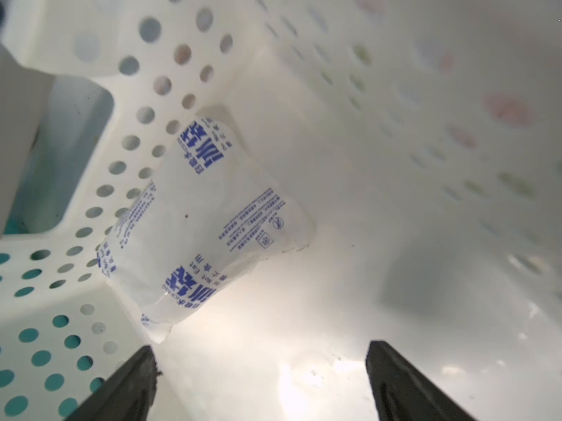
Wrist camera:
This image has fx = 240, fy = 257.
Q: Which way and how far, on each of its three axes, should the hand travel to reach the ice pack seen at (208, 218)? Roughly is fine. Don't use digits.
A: left two centimetres, up four centimetres, forward three centimetres
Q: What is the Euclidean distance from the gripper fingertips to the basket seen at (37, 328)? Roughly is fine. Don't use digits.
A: thirteen centimetres
